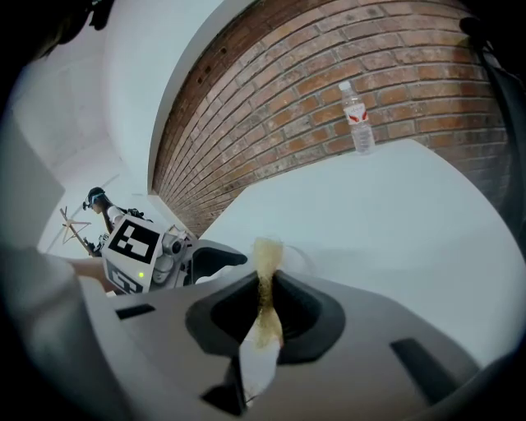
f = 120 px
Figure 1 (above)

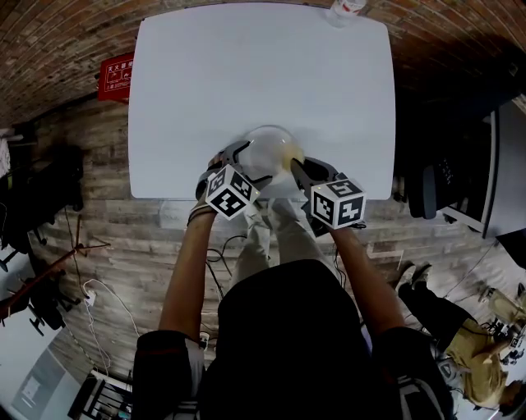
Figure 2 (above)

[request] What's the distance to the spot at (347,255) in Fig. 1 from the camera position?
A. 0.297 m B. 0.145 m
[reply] B
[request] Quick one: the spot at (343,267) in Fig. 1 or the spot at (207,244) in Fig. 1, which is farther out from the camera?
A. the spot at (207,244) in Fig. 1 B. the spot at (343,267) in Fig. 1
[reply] A
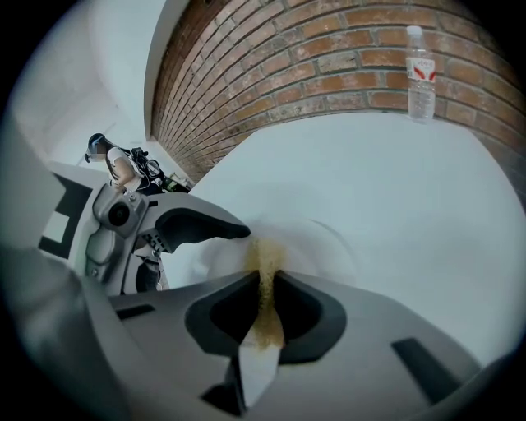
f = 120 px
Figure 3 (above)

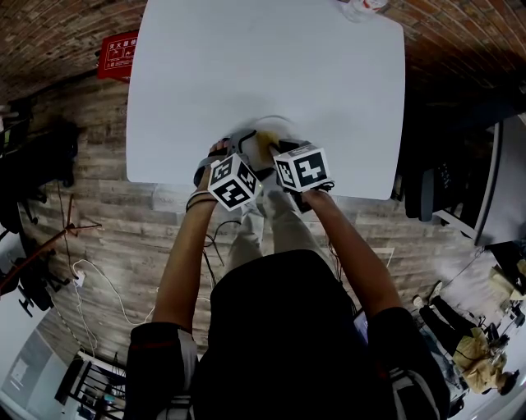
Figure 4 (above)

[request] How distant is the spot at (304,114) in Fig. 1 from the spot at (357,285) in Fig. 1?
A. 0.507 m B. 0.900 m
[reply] A
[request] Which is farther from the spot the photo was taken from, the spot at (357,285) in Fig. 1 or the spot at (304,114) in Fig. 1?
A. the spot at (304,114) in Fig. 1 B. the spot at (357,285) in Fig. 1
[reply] A
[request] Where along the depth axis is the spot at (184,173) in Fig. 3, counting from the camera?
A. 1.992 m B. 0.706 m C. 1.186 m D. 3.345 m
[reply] A
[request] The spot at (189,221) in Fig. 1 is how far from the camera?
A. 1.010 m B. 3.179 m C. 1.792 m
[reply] C
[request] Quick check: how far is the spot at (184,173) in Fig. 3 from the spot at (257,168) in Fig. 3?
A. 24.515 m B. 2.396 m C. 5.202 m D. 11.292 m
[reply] B
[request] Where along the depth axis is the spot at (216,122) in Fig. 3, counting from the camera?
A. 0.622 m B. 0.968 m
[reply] A
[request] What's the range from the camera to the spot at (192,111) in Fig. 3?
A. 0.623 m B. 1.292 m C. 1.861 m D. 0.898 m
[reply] A
